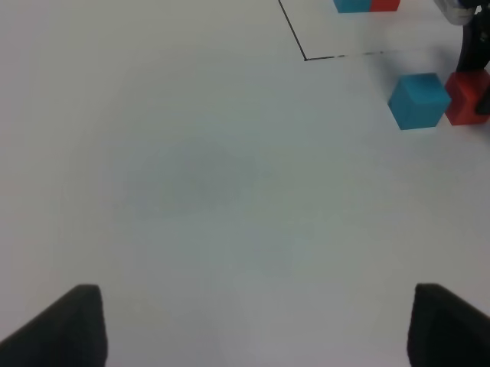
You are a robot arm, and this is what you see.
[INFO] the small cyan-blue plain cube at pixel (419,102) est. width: 5.9 centimetres.
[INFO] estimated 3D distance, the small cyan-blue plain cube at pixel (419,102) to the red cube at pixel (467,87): 5.9 centimetres.
